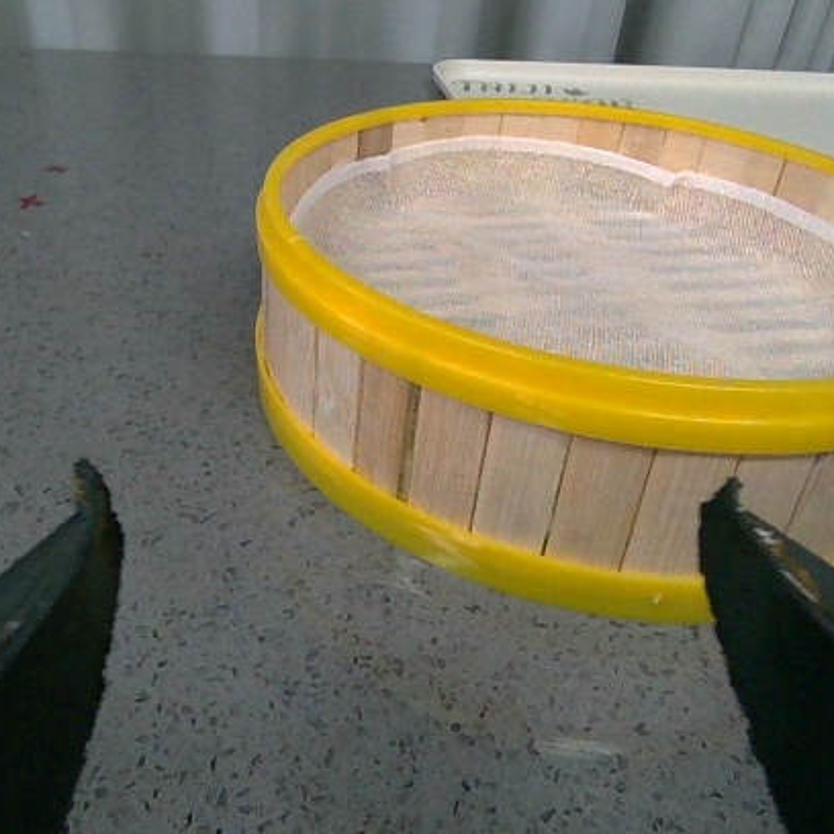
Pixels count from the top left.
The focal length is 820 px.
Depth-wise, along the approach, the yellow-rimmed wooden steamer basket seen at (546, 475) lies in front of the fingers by 6.7 cm.
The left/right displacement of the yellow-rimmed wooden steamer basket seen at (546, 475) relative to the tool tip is 4.0 cm to the right.
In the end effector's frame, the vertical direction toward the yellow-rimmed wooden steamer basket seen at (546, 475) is down.
